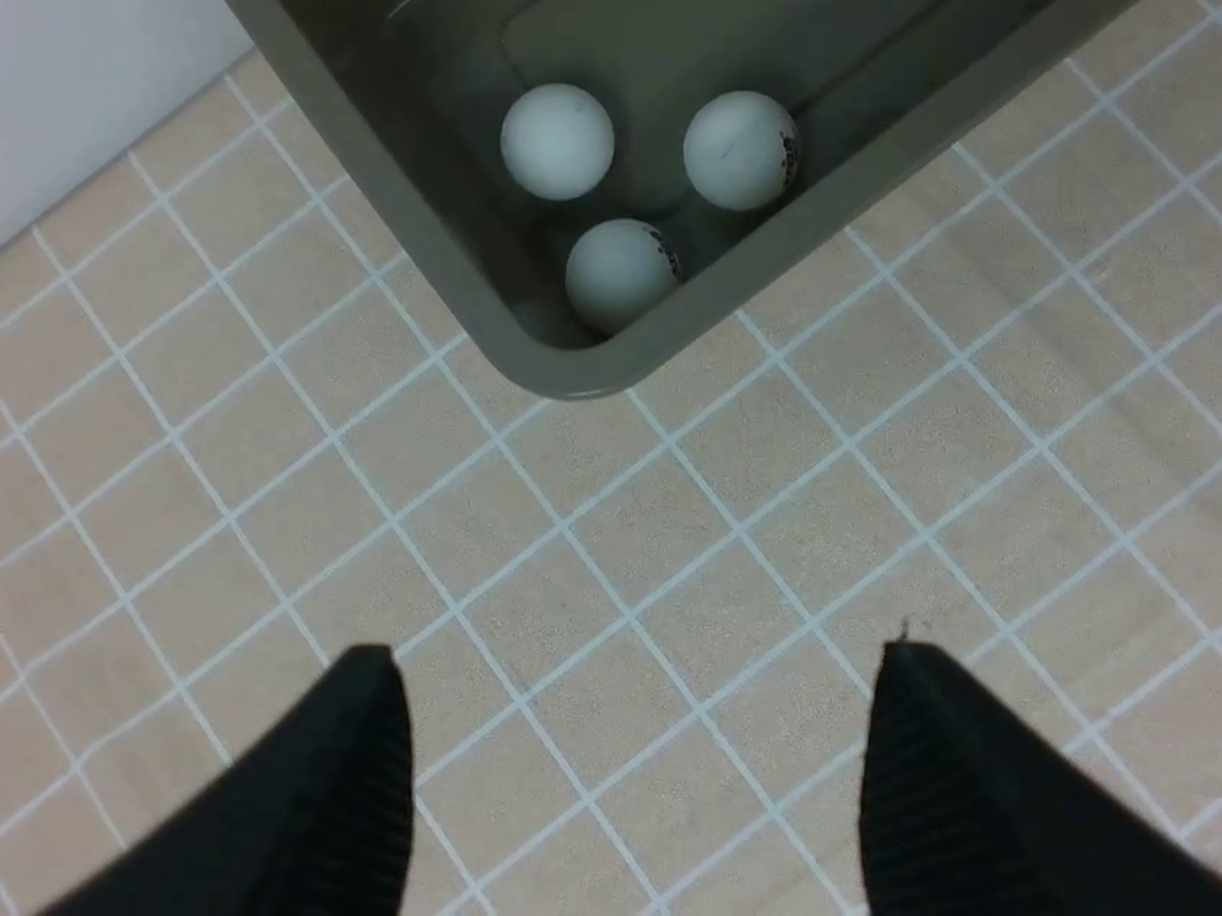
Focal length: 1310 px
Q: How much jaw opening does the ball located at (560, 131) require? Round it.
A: ~4 cm.
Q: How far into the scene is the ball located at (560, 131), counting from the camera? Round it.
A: ~44 cm.
